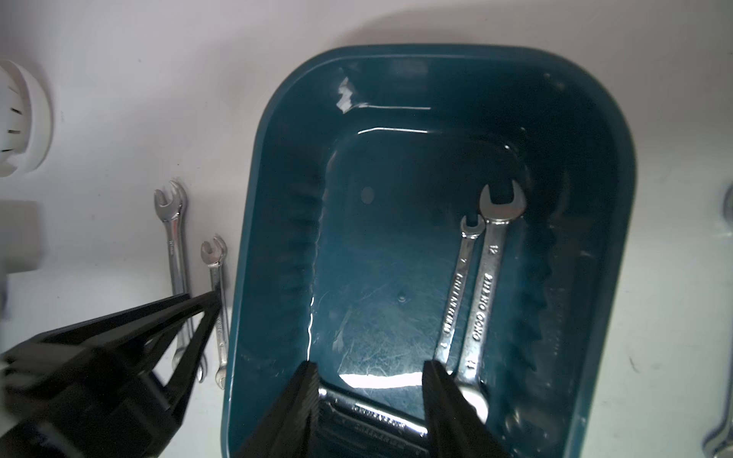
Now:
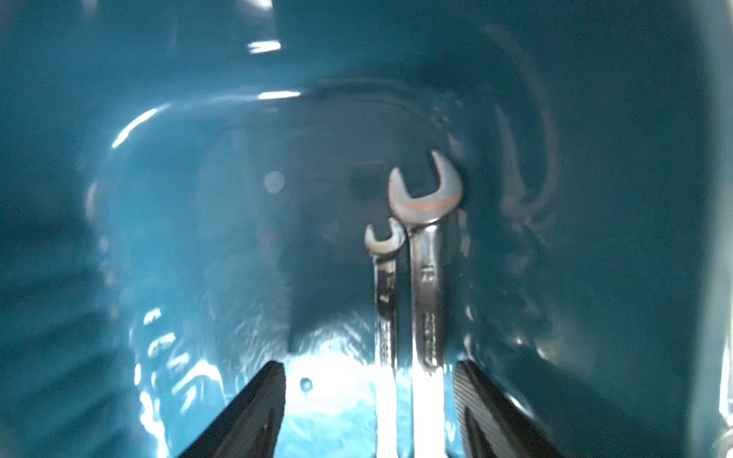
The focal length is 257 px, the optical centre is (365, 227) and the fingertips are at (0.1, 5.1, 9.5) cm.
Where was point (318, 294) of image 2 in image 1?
[425, 247]
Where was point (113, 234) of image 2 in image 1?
[331, 185]
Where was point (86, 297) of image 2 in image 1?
[311, 210]
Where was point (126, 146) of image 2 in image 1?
[351, 142]
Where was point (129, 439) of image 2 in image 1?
[306, 291]
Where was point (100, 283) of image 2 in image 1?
[319, 206]
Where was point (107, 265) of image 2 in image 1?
[324, 199]
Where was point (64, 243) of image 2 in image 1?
[313, 181]
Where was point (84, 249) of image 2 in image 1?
[319, 188]
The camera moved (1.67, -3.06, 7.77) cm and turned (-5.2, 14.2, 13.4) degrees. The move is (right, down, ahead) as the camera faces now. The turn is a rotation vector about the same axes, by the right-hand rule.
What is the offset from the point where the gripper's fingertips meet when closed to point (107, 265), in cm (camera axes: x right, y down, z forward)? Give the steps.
In image 1: (324, 199)
Lens distortion: small
With the camera's turn undone = (324, 199) rotated by (5.2, -14.2, -13.4) degrees = (245, 191)
Shift in x = 245 - 107 = 138 px
Pixels from centre = 245 - 365 = -120 px
Depth = (focal length * move right - pixels from centre * move ahead) / shift = (257 * 1.67 - (-120) * 7.77) / 138 = (429.19 - (-932.4)) / 138 = 1361.59 / 138 = 9.9 cm
Right of the camera = (x - centre x) * depth / focal length = (107 - 365) * 9.9 / 257 = -9.9 cm
Down from the camera = (y - centre y) * depth / focal length = (265 - 227) * 9.9 / 257 = 1.5 cm
Offset = (right, down, depth) - fingertips = (-9.9, 1.5, 9.9) - (0.1, 5.1, 9.5) = (-10.0, -3.6, 0.4) cm
Between the fingers? no
